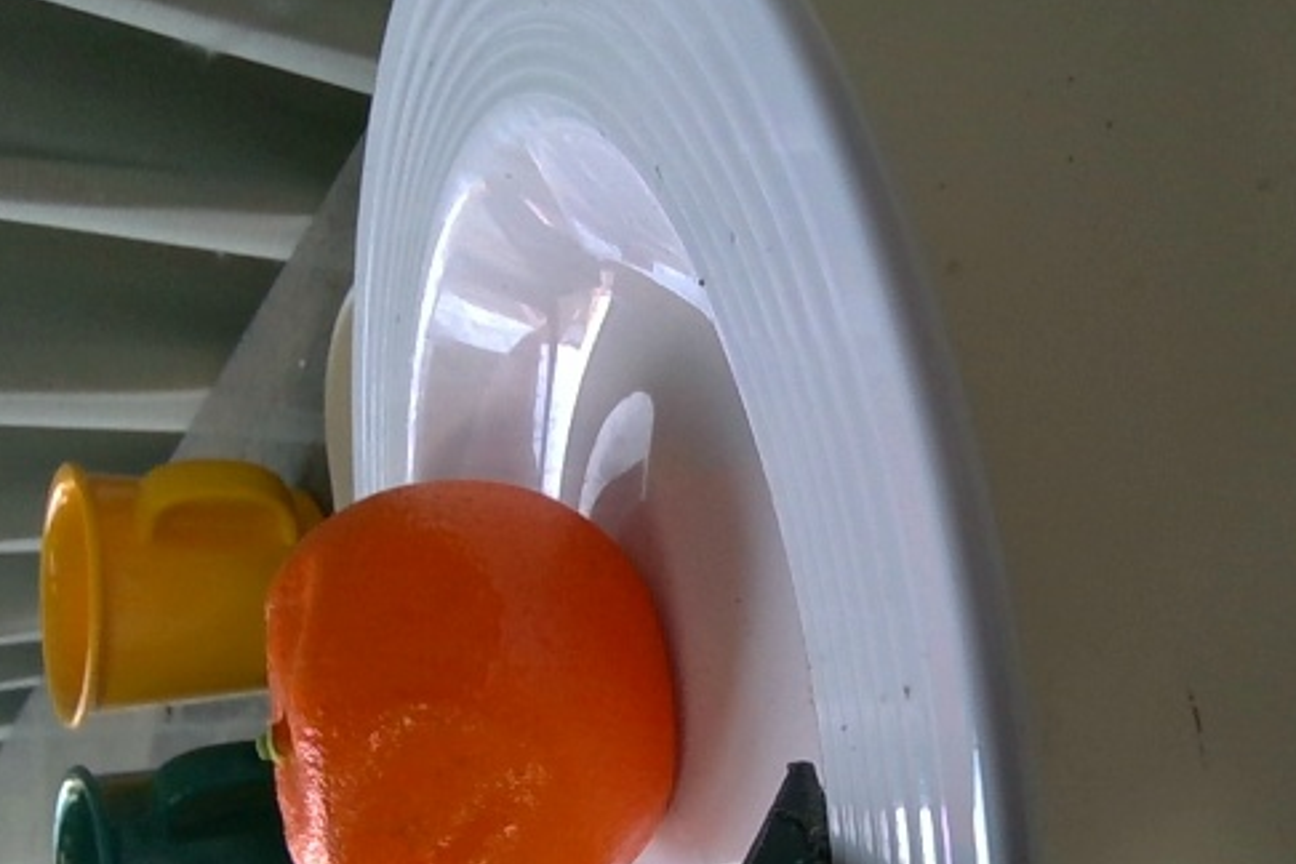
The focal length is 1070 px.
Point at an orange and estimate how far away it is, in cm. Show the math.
Pixel: (468, 652)
Endpoints: (273, 716), (673, 716)
Apparent span = 673 − 273 = 400 px
Physical span ≈ 5.5 cm
Distance = focal length × physical span ÷ apparent span = 1070 × 5.5 ÷ 400 = 14.7 cm
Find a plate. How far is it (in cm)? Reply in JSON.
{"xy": [646, 305], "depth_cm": 16.2}
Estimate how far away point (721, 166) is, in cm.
7.8
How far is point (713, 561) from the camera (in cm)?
15.7
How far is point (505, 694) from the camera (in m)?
0.138
